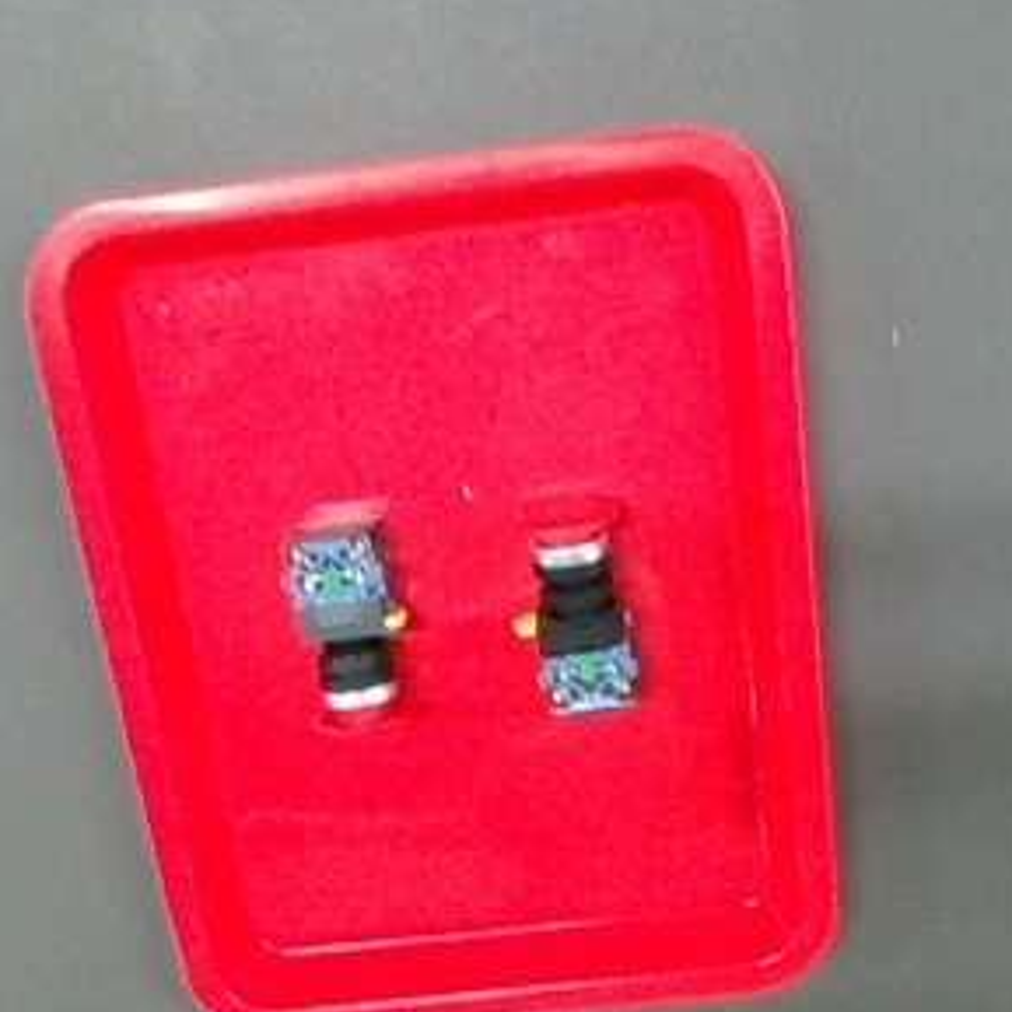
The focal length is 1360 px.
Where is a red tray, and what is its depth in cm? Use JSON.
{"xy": [509, 344], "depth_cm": 49.8}
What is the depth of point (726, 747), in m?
0.545
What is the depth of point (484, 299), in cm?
49.3
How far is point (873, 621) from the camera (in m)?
0.531
